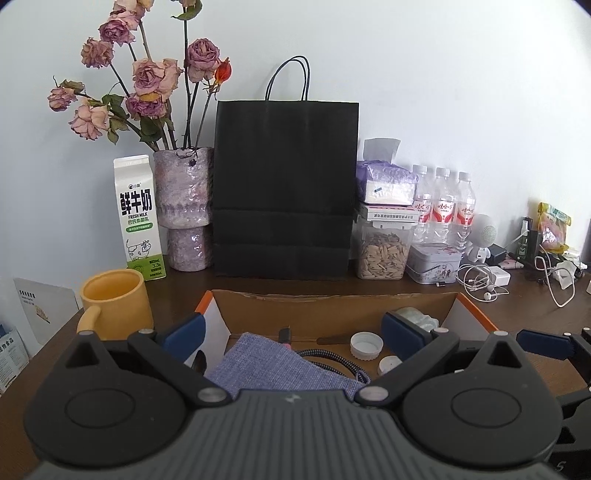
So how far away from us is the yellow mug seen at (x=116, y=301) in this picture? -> About 27.4 centimetres
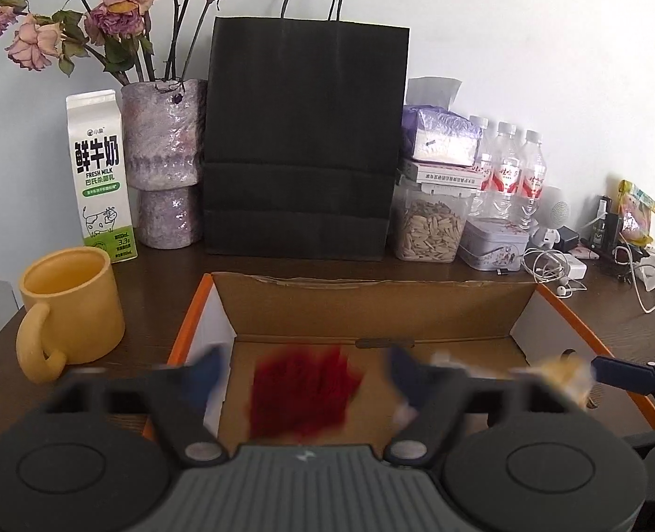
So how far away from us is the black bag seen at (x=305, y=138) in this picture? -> About 42.8 centimetres
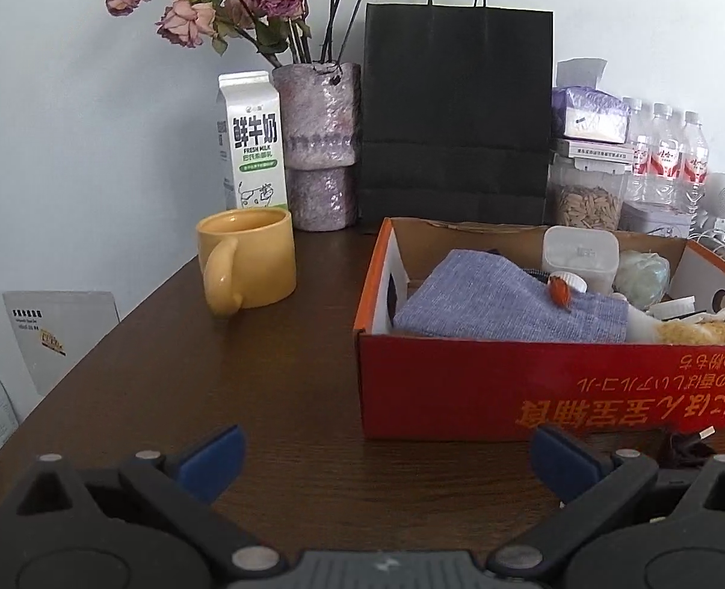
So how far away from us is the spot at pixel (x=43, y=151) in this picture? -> About 75.7 centimetres
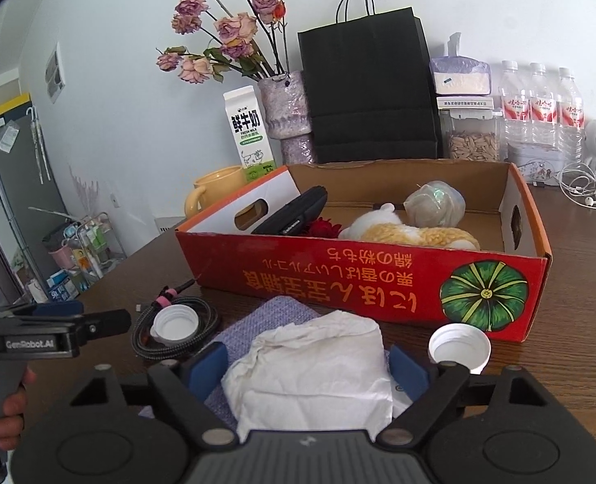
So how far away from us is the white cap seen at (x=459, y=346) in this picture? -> About 16.4 centimetres
